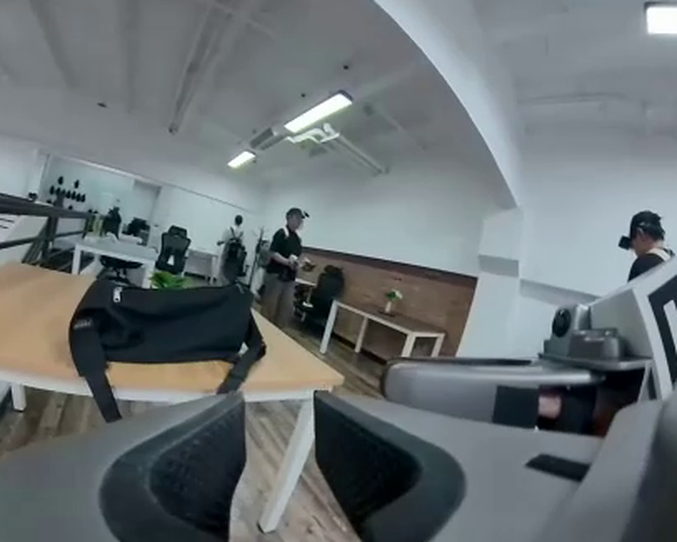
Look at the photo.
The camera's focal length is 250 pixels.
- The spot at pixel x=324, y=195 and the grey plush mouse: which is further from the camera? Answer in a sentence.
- The camera can't see the grey plush mouse from here.
- What is the distance between the camera and the spot at pixel x=396, y=225? A rough figure will do. Answer in a sentence.
- The camera is 3.6 meters from the spot at pixel x=396, y=225.
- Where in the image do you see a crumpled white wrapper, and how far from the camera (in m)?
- I can't tell, because I don't see any crumpled white wrapper.
- What distance separates the bag from the camera? A rough figure will do. Tell me briefly.
- Looks like 0.5 meters.
- Could you estimate how far the spot at pixel x=145, y=94 is from the camera? A rough figure will do. Tell me briefly.
- 3.3 meters from the camera.
